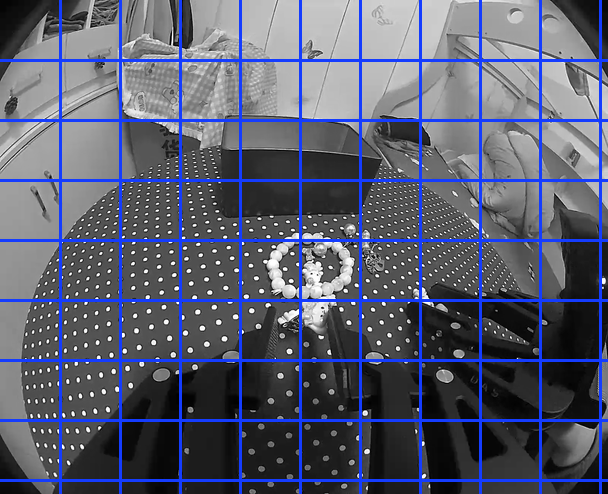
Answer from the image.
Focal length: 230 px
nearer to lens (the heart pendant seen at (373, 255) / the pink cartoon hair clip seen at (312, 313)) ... the pink cartoon hair clip
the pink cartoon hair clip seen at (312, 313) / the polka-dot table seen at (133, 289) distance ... 13cm
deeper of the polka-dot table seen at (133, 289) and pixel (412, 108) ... pixel (412, 108)
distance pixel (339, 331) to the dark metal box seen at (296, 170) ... 14cm
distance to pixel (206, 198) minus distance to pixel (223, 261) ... 4cm
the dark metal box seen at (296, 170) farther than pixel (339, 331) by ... 9cm
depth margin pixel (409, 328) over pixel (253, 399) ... 10cm
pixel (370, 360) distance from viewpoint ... 8cm
